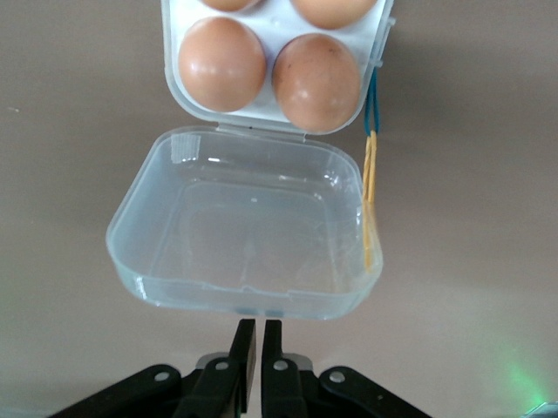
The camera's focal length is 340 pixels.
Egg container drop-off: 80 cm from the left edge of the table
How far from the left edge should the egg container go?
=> 80 cm
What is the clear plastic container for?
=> Holding and protecting eggs.
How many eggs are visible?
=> Four eggs are visible, two of them only partly.
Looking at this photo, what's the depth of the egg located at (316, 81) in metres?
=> around 0.154 m
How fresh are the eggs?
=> I can't tell how fresh the eggs are from the photo.
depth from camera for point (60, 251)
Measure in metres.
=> around 0.289 m
